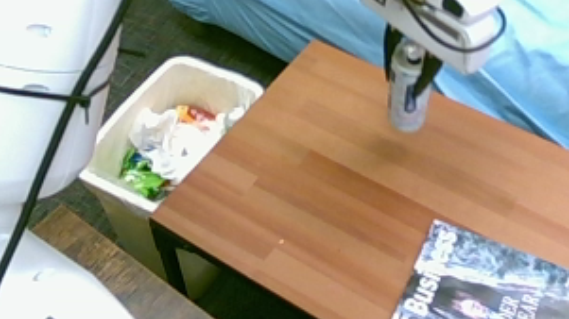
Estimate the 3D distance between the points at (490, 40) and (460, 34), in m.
0.037
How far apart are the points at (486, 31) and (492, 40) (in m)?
0.022
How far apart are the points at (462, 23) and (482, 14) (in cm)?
2.7
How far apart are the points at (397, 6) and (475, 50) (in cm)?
12.9
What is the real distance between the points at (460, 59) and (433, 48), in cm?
4.3
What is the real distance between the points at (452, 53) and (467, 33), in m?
0.049
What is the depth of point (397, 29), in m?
1.003
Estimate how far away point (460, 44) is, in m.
0.915
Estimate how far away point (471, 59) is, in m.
0.906
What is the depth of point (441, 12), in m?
0.904
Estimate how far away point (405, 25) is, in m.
0.978
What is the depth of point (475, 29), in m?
0.886
